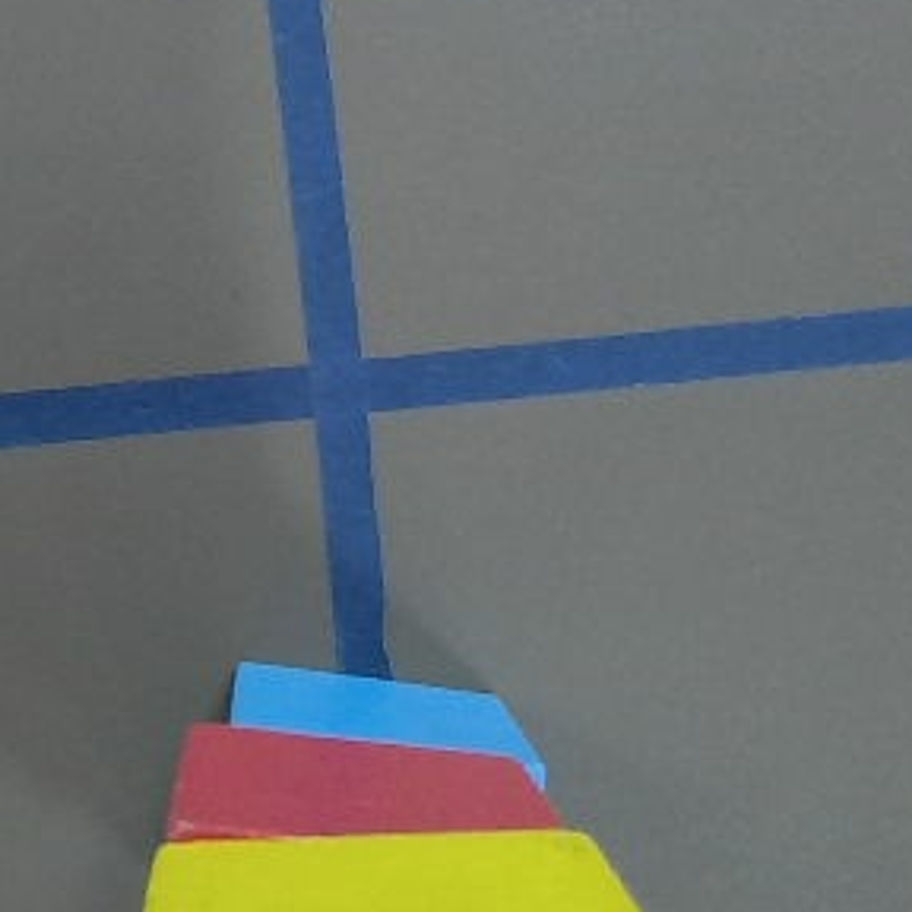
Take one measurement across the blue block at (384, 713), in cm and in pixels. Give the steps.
Actual size ≈ 5.2 cm
Edge pixels: (234, 683), (526, 742)
Size in the image = √((526 − 234)² + (742 − 683)²) = 298 px
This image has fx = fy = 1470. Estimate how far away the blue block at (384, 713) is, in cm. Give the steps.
Distance = focal length × actual size ÷ size in the image = 1470 × 5.2 ÷ 298 = 25.7 cm
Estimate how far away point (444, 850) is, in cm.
16.6
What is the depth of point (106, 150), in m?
0.271
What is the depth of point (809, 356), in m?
0.275
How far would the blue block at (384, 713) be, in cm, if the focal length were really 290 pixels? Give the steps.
Distance = focal length × actual size ÷ size in the image = 290 × 5.2 ÷ 298 = 5.1 cm
